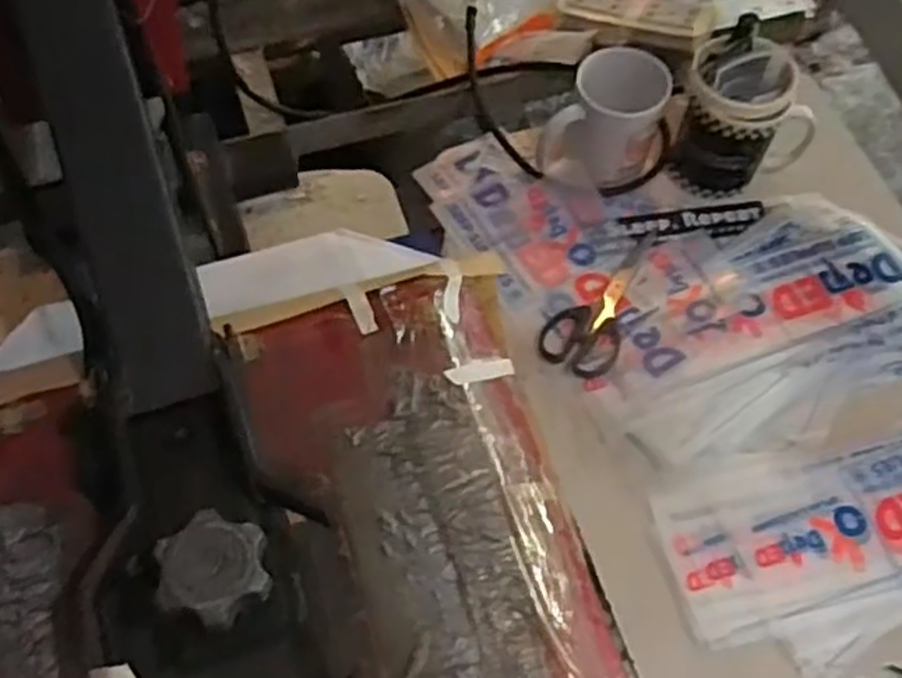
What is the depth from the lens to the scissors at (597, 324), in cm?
74.4
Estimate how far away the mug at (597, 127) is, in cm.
76.3
